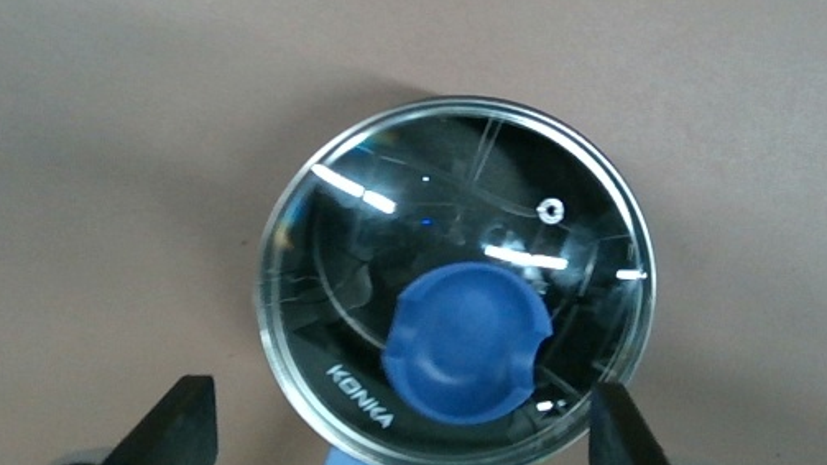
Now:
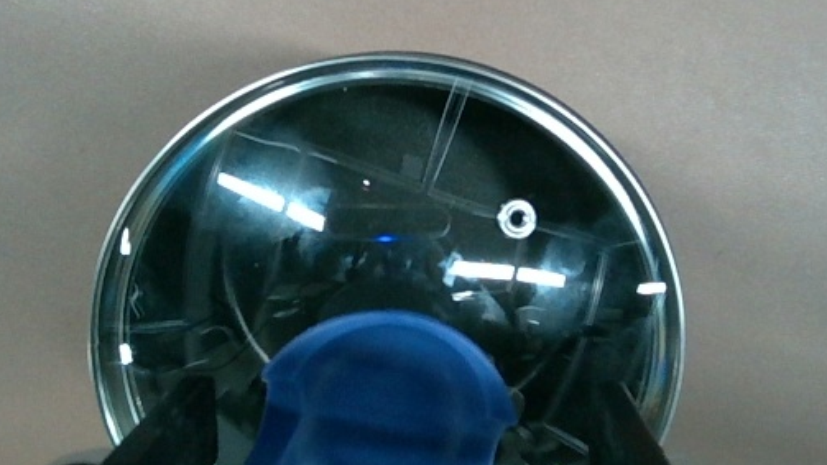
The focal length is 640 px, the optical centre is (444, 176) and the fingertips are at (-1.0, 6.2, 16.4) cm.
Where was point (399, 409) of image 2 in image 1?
[478, 325]
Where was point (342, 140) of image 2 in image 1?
[412, 149]
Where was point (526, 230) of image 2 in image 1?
[556, 219]
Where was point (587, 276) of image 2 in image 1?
[582, 262]
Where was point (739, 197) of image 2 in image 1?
[700, 205]
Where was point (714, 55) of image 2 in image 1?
[687, 98]
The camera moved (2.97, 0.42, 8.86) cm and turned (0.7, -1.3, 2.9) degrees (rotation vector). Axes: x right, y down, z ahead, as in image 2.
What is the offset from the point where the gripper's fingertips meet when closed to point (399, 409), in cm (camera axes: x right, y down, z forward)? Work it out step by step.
In image 1: (478, 325)
Lens distortion: small
Without the rotation = (478, 325) rotated by (-0.7, 1.3, -2.9) degrees = (500, 331)
Parallax in x = 500 - 399 = 101 px
Pixels from centre = 500 - 444 = 56 px
Depth = (focal length * move right - pixels from centre * move ahead) / parallax = (640 * 2.97 - 56 * 8.86) / 101 = (1900.8 - 496.16) / 101 = 1404.64 / 101 = 13.9 cm
Right of the camera = (x - centre x) * depth / focal length = (399 - 444) * 13.9 / 640 = -1.0 cm
Down from the camera = (y - centre y) * depth / focal length = (409 - 176) * 13.9 / 640 = 5.1 cm
From the fingertips = (right, down, depth) - fingertips = (-1.0, 5.1, 13.9) - (-1.0, 6.2, 16.4) = (0.0, -1.1, -2.5) cm
Between the fingers? maybe
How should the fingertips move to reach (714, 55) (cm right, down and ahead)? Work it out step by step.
In image 1: (687, 98)
Lens distortion: small
Without the rotation = (687, 98) rotated by (-0.7, 1.3, -2.9) degrees = (699, 93)
Parallax in y = 93 - 55 = 38 px
Pixels from centre = 93 - 176 = -83 px
Depth = (focal length * move down - pixels from centre * move ahead) / parallax = (640 * 0.42 - (-83) * 8.86) / 38 = (268.8 - (-735.38)) / 38 = 1004.18 / 38 = 26.4 cm
Right of the camera = (x - centre x) * depth / focal length = (714 - 444) * 26.4 / 640 = 11.1 cm
Down from the camera = (y - centre y) * depth / focal length = (55 - 176) * 26.4 / 640 = -5.0 cm
From the fingertips = (right, down, depth) - fingertips = (11.1, -5.0, 26.4) - (-1.0, 6.2, 16.4) = (12.1, -11.2, 10.0) cm
Between the fingers? no
